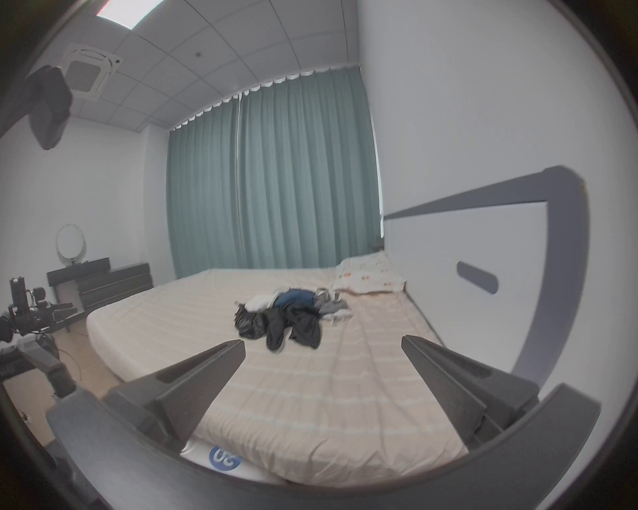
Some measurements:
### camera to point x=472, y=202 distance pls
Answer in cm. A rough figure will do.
29 cm

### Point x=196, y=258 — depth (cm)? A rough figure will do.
238 cm

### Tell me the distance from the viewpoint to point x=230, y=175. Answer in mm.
2016 mm

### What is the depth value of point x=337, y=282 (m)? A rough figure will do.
0.99 m

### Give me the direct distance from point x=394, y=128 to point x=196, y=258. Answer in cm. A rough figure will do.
296 cm

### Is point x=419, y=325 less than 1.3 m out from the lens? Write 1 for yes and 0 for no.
1

